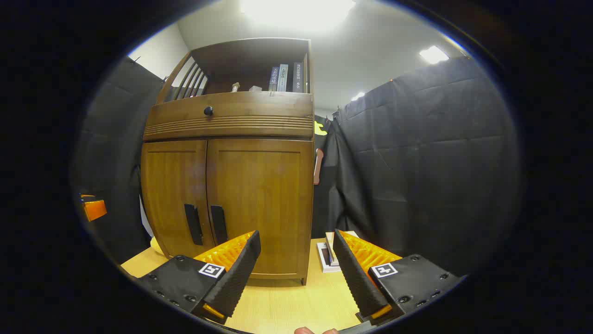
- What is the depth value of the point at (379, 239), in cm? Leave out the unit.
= 74
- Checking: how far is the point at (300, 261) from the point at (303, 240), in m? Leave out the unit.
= 0.11
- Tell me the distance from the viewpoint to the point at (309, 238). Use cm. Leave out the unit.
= 39
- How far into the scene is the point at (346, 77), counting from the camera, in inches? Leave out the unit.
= 64
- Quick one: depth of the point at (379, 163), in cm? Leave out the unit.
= 82
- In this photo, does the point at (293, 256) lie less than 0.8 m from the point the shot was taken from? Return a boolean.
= True
